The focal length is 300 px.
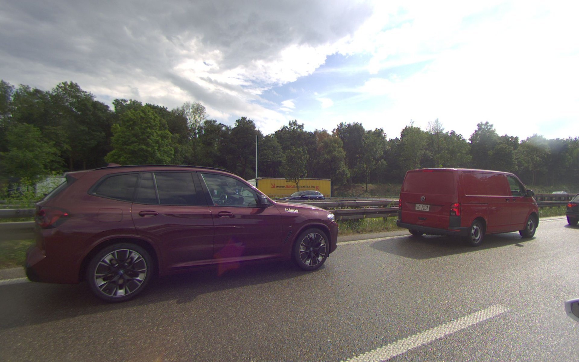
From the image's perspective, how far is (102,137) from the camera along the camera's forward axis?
57220mm

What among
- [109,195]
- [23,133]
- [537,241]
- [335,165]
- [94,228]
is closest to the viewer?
[94,228]

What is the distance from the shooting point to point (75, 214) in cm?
340

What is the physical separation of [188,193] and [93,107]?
65.3 m

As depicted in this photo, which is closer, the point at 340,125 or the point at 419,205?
the point at 419,205

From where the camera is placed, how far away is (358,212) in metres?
9.68

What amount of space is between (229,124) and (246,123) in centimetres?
579

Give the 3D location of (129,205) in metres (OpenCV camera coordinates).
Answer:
(-2.02, 0.26, 3.70)

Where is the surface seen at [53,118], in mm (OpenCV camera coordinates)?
(-49492, -12959, 61606)

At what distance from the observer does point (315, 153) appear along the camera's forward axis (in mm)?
67638

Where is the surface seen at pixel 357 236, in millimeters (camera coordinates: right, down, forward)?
(2042, 1569, 9181)

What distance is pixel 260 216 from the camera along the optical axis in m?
4.56

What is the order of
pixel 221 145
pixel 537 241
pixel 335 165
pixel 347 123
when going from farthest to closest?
pixel 347 123, pixel 221 145, pixel 335 165, pixel 537 241

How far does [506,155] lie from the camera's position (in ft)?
255

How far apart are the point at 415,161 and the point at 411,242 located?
239 feet

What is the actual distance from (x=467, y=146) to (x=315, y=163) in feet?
132

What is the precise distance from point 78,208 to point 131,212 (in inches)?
21.5

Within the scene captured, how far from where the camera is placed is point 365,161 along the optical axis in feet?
233

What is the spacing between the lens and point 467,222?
729 centimetres

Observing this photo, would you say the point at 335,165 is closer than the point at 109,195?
No

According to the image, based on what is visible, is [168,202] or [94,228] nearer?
[94,228]

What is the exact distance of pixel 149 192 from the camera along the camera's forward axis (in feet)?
12.9

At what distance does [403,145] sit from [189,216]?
77.3 metres
